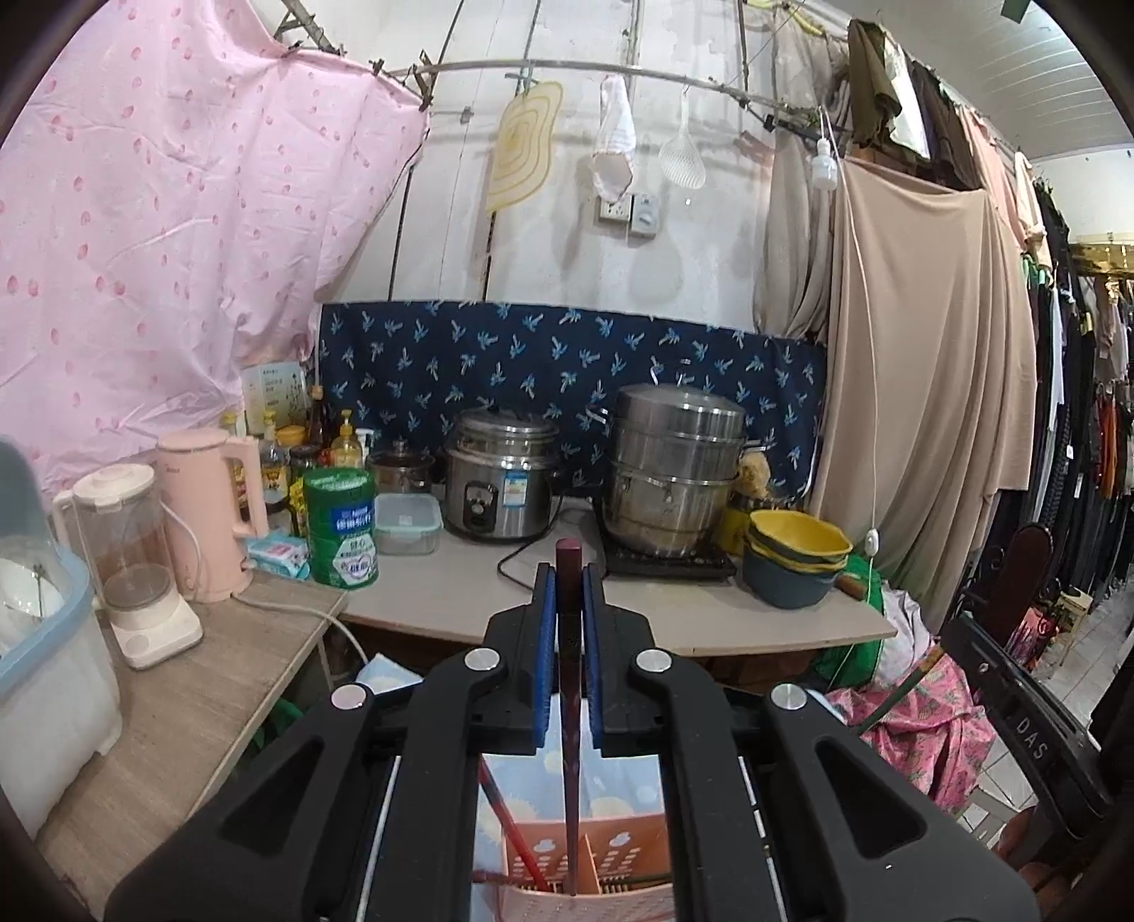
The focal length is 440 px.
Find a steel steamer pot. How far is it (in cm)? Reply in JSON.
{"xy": [675, 440], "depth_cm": 77.7}
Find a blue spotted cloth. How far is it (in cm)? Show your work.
Location: (407, 366)
Endpoints: (562, 456), (578, 308)
Size in the image = √((578 - 562)² + (456 - 308)²) = 149 px
True size ≈ 39.5 cm
Depth = focal length · true size / size in the image = 440 · 39.5 / 149 = 116.6 cm
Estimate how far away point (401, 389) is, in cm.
112.1
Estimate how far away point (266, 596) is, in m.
0.53
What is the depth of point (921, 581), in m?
1.00
